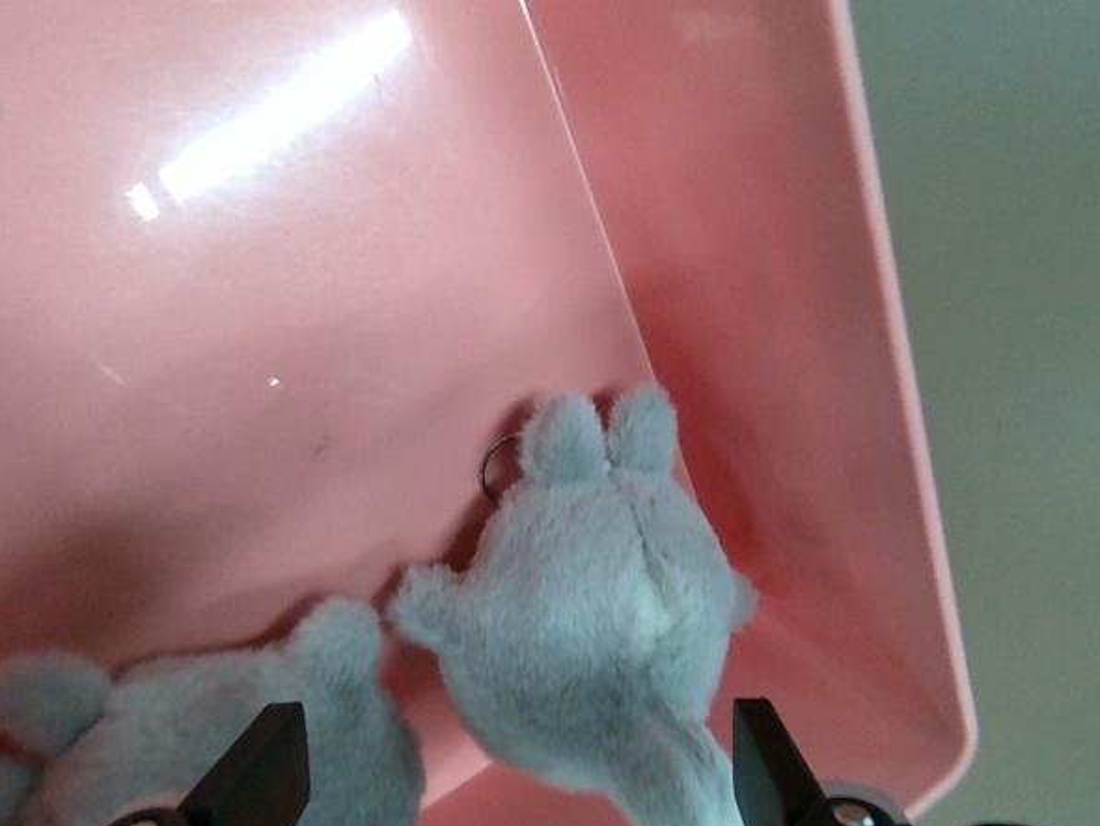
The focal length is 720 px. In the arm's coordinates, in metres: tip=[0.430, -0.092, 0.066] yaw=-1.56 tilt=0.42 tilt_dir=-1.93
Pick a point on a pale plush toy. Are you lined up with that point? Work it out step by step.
Pale plush toy: pixel (586, 625)
Going straight down, the gripper lands at: (484, 656)
Gap right in the image ≈ 0.022 m
Gap up in the image ≈ 0.011 m
Image right, in the arm's axes = (cos(yaw), sin(yaw)) = (cos(-1.56), sin(-1.56)) = (0.011, -1.000)
Image up, in the arm's axes = (-sin(yaw), cos(yaw)) = (1.000, 0.011)
Move = gap right * image right + gap up * image up = 0.022 * (0.011, -1.000) + 0.011 * (1.000, 0.011) = (0.011, -0.022) m
Target = tip + move = (0.430, -0.092) + (0.011, -0.022) = (0.441, -0.114) m
Distance to move = sqrt(0.011^2 + (-0.022)^2) = 0.025 m
Lined up (within 0.02 m)? 0.025 >= 0.02, so no
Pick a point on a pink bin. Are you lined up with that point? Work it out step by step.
Pink bin: pixel (291, 247)
Going straight down, the gripper lands at: (484, 656)
Gap right in the image ≈ -0.034 m
Gap up in the image ≈ 0.103 m
Image right, in the arm's axes = (cos(yaw), sin(yaw)) = (cos(-1.56), sin(-1.56)) = (0.011, -1.000)
Image up, in the arm's axes = (-sin(yaw), cos(yaw)) = (1.000, 0.011)
Move = gap right * image right + gap up * image up = -0.034 * (0.011, -1.000) + 0.103 * (1.000, 0.011) = (0.103, 0.035) m
Target = tip + move = (0.430, -0.092) + (0.103, 0.035) = (0.533, -0.057) m
Distance to move = sqrt(0.103^2 + 0.035^2) = 0.109 m
Lined up (within 0.02 m)? 0.109 >= 0.02, so no
